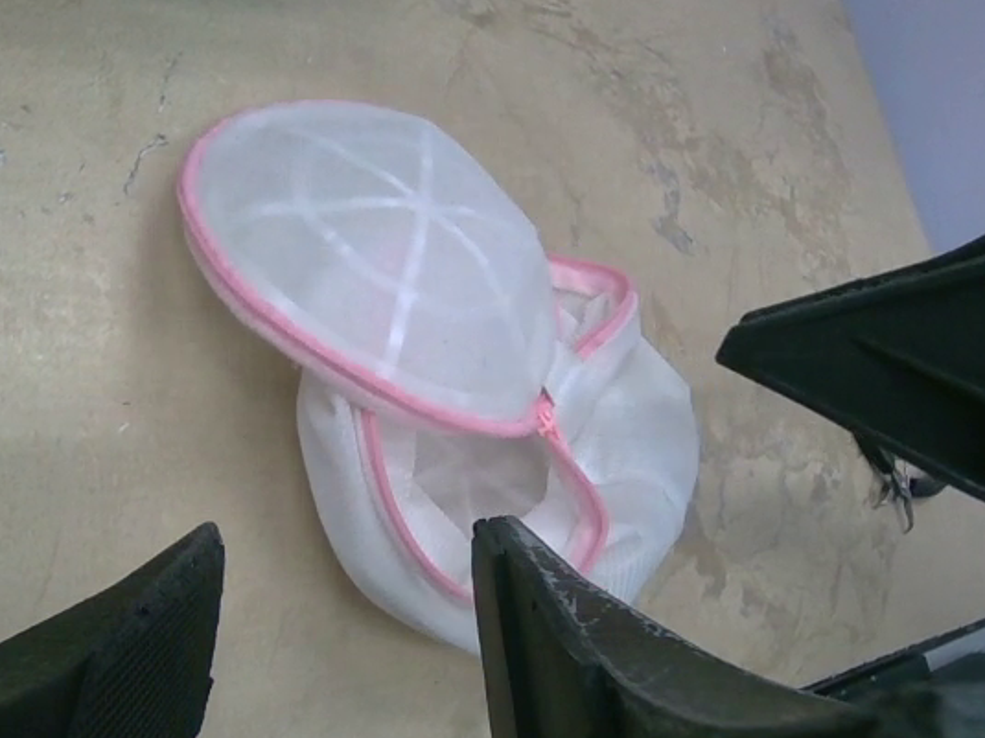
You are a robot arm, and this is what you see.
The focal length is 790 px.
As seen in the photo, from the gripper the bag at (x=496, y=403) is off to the right.
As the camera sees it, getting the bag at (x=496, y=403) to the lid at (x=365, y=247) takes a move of 4 centimeters to the left, 5 centimeters up and 1 centimeter back.
